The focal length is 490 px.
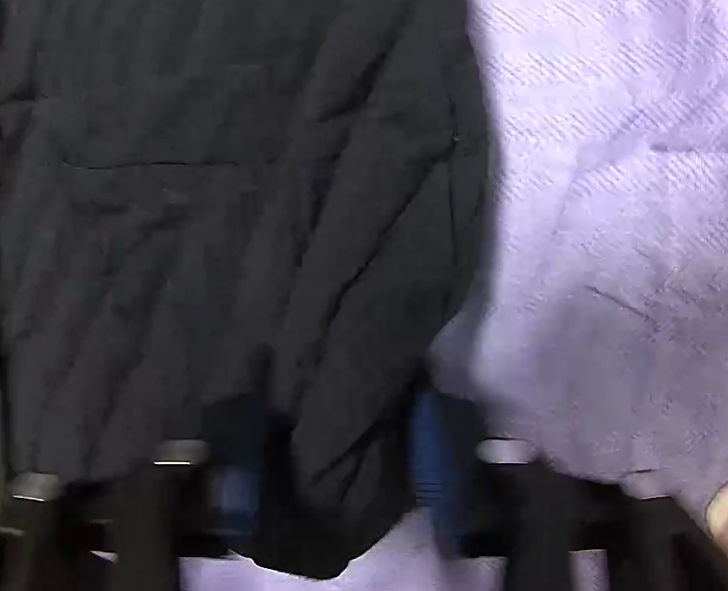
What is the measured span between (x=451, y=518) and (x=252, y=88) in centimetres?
11.7

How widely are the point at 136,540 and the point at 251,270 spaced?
3.41 inches

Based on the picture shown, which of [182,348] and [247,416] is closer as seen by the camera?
[247,416]

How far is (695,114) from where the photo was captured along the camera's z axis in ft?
0.305

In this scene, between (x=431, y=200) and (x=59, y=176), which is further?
(x=59, y=176)

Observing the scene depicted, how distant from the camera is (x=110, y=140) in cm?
14.7

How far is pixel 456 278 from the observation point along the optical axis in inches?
4.37

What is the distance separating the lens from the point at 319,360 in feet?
0.373

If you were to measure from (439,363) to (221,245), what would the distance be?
7.2cm

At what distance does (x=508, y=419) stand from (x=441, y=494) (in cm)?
5.5

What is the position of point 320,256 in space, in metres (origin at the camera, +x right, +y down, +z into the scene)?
(-0.010, -0.009, 0.114)

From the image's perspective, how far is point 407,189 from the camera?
108mm

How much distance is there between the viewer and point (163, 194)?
0.144 meters

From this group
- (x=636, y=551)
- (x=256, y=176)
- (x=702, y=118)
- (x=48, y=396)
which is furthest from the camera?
(x=48, y=396)

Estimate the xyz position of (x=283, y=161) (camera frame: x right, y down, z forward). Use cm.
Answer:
(-2.1, -3.5, 12.5)

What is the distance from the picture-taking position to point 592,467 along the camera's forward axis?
0.121 m

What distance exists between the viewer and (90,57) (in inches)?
5.73

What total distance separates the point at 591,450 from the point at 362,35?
125 mm

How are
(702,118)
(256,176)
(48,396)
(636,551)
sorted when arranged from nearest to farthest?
1. (636,551)
2. (702,118)
3. (256,176)
4. (48,396)

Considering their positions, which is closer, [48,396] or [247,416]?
[247,416]

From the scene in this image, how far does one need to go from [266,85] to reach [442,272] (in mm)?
70

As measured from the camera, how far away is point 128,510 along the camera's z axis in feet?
0.219

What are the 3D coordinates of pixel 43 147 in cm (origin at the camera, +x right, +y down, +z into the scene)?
(-13.3, -5.8, 16.3)
